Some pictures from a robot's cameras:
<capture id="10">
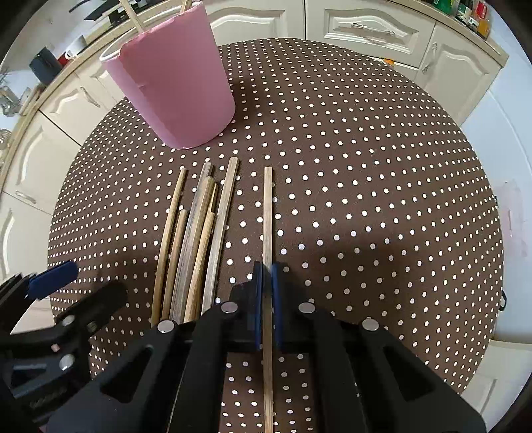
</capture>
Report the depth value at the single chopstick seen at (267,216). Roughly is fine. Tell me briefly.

The depth is 12 centimeters.

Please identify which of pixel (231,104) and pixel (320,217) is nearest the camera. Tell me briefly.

That's pixel (320,217).

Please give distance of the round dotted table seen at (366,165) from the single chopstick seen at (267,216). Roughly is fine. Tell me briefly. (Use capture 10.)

Best guess: 8 centimeters.

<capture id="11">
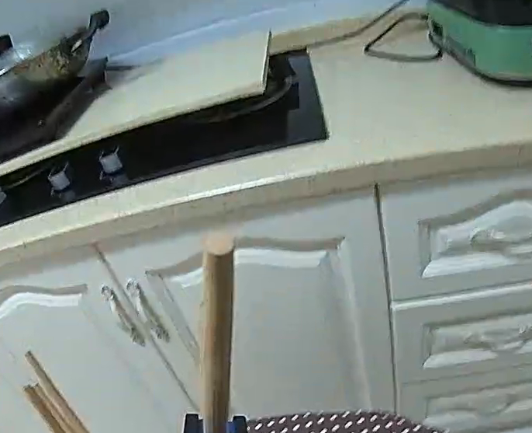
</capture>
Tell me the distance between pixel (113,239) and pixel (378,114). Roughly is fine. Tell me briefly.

About 42 centimeters, straight-line.

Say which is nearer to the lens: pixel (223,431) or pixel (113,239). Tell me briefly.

Pixel (223,431) is closest.

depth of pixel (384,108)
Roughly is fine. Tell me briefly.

68 centimeters from the camera.

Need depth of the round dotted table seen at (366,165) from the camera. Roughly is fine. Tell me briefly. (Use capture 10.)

13 centimeters or so.

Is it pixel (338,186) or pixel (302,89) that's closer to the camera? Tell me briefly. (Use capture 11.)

Pixel (338,186), by the look of it.

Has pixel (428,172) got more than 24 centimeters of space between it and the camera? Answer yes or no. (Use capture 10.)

No

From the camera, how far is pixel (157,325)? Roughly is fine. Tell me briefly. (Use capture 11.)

That's 77 centimeters.

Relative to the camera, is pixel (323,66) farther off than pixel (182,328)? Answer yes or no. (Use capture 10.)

Yes

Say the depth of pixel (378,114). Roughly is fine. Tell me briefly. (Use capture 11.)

The camera is 67 centimeters from pixel (378,114).

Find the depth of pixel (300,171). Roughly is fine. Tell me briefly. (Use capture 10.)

I'd estimate 13 centimeters.

